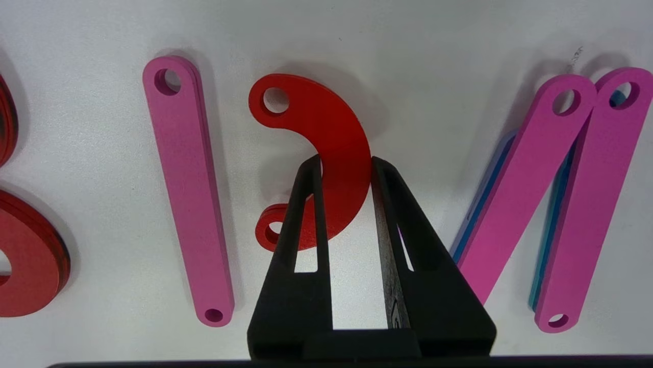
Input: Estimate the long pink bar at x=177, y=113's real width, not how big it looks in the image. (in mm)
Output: 20
